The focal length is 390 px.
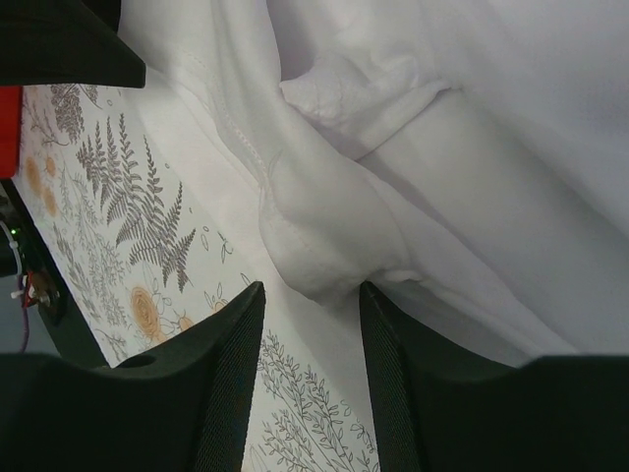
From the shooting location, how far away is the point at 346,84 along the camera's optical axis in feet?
0.367

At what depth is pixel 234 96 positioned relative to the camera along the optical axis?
0.447 ft

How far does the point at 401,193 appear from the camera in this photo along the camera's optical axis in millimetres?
134

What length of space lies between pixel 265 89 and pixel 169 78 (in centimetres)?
11.1

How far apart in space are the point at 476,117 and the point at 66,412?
0.388ft

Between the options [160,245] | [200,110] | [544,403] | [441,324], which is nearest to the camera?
[544,403]

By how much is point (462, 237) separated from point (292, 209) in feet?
0.182

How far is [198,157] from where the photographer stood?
204mm

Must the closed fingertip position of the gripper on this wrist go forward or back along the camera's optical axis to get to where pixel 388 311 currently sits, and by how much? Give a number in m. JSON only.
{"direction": "back", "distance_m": 0.039}

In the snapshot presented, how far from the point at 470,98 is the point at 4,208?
528 millimetres

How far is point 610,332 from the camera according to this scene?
0.342ft

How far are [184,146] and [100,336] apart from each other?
0.788 feet

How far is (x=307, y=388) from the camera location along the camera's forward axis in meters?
0.188

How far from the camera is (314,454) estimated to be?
0.196 meters

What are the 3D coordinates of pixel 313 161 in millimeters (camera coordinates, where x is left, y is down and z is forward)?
(1, -22, 110)

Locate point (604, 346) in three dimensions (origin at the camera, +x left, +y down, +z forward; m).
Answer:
(-0.080, 0.029, 0.106)

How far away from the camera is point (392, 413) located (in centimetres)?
8.8

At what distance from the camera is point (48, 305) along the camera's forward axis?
1.401 ft

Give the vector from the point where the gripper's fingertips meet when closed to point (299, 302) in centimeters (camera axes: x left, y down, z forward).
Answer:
(0.6, 1.0, 3.0)

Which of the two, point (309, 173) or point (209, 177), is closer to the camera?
point (309, 173)

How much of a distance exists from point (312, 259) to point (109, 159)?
21.2 cm

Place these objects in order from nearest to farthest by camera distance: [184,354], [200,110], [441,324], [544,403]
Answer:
1. [544,403]
2. [184,354]
3. [441,324]
4. [200,110]

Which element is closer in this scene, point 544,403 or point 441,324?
point 544,403

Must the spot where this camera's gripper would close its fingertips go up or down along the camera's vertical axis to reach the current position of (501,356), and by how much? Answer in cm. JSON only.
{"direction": "down", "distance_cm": 1.9}

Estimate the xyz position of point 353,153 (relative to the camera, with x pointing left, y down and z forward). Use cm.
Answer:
(-1.4, -3.1, 13.7)

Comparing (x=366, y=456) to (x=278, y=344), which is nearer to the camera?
(x=366, y=456)

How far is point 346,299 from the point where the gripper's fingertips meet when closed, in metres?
0.019
